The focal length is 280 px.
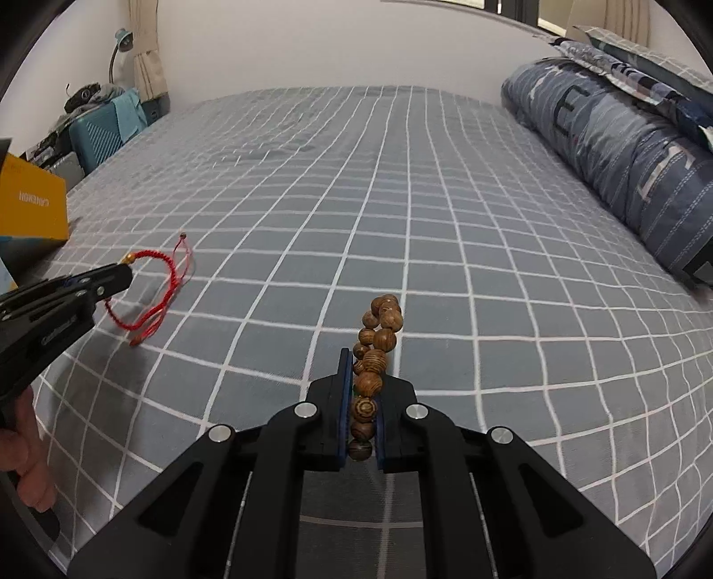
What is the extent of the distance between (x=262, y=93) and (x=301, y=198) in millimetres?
841

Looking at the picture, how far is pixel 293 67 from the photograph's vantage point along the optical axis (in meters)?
0.75

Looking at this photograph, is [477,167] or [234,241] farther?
[477,167]

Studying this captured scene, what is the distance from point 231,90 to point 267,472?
1.26m

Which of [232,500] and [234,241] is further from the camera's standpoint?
[234,241]

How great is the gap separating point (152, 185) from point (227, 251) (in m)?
0.35

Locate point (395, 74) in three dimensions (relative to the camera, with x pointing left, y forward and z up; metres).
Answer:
(-0.112, 0.761, 0.776)

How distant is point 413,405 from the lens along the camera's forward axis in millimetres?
78

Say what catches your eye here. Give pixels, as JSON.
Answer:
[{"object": "teal suitcase", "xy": [98, 134]}, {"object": "wooden bead bracelet", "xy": [377, 343]}]

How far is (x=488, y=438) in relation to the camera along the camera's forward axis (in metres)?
0.06

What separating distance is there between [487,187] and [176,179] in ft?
1.75

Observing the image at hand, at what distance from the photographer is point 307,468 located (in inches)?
2.54

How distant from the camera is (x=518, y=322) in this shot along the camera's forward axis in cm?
17.5

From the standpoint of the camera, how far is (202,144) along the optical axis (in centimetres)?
53.4

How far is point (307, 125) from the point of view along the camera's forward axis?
58.0 centimetres

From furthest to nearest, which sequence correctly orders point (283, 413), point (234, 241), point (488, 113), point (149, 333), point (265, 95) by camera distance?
point (265, 95) > point (488, 113) > point (234, 241) > point (149, 333) > point (283, 413)

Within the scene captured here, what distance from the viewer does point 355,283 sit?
7.85 inches

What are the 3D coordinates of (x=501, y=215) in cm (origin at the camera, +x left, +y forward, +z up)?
(-16.8, 29.7, 9.1)
